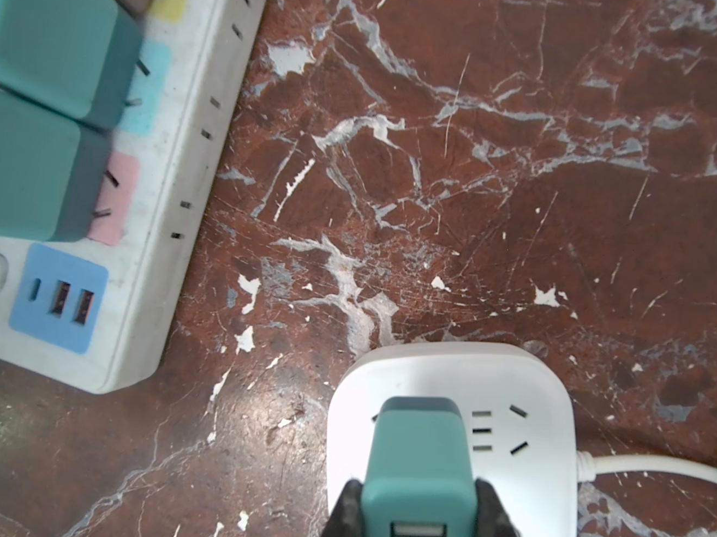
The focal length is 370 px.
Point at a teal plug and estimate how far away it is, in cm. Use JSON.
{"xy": [417, 494], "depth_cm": 8.0}
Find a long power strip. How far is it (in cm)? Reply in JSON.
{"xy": [97, 342], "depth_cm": 14.6}
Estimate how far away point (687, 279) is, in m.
0.169
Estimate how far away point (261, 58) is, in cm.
17.1
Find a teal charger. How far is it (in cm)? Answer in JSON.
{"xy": [17, 19], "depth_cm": 10.2}
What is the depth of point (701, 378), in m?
0.171
